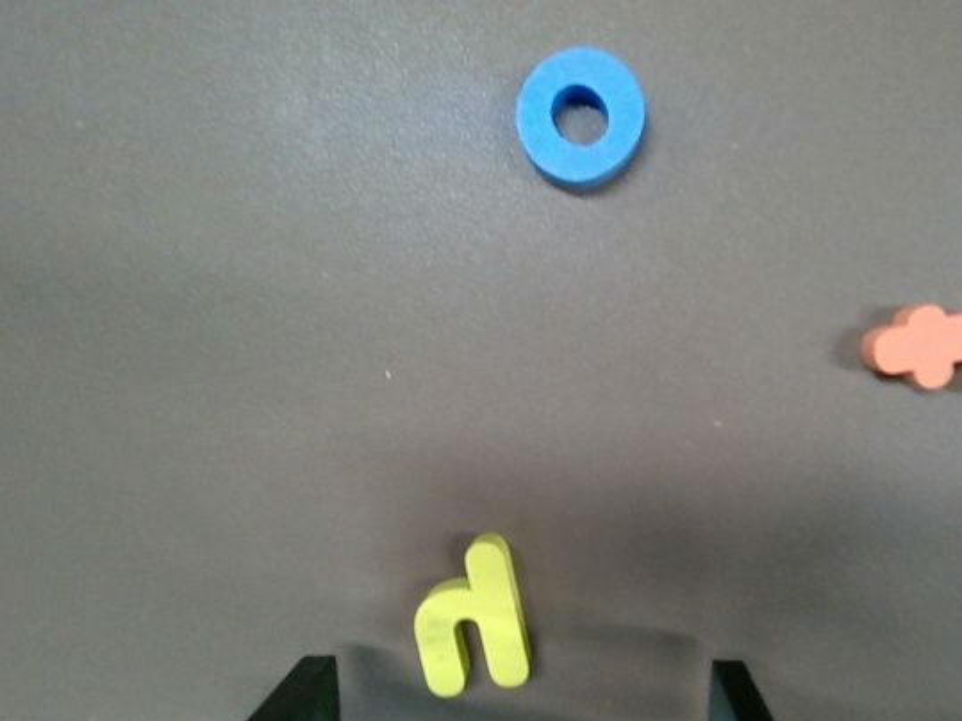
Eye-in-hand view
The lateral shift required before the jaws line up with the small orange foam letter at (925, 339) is 0.081 meters to the right.
